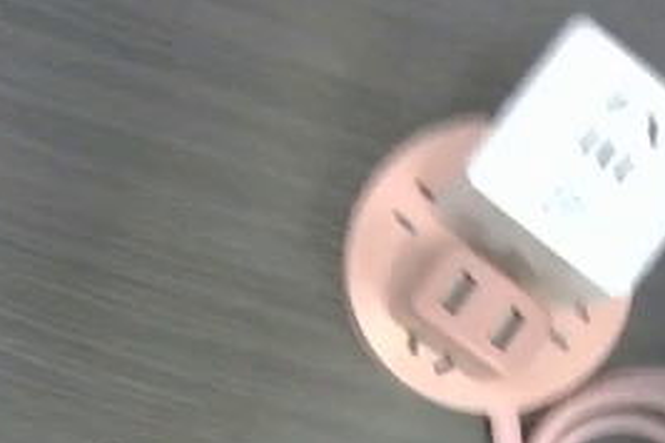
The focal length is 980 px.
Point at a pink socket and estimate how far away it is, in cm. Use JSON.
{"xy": [447, 319], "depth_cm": 28.7}
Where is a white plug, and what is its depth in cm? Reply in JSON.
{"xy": [601, 158], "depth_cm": 27.7}
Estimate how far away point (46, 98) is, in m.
0.350
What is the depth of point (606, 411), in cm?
36.7
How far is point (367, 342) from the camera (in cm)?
33.5
